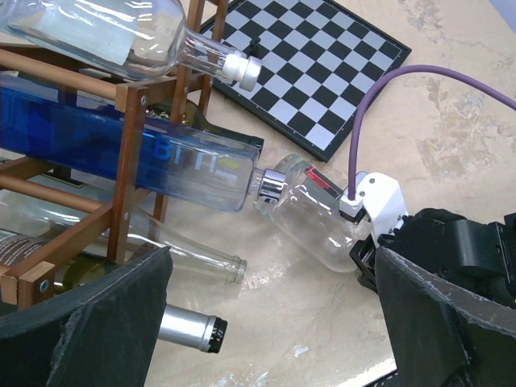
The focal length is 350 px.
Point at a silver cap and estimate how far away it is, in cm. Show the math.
Pixel: (272, 181)
Endpoints: (266, 202), (276, 171)
Span in pixels = sqrt((276 - 266)^2 + (202 - 171)^2) = 33 px
True span ≈ 3.2 cm
Distance from the camera = focal length * true span / span in pixels = 350 * 3.2 / 33 = 33.9 cm
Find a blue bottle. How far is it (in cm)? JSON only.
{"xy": [197, 165], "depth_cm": 33.0}
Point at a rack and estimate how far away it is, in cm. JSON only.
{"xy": [23, 280], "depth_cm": 19.8}
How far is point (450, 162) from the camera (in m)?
0.592
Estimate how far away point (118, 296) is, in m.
0.100
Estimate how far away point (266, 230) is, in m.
0.489
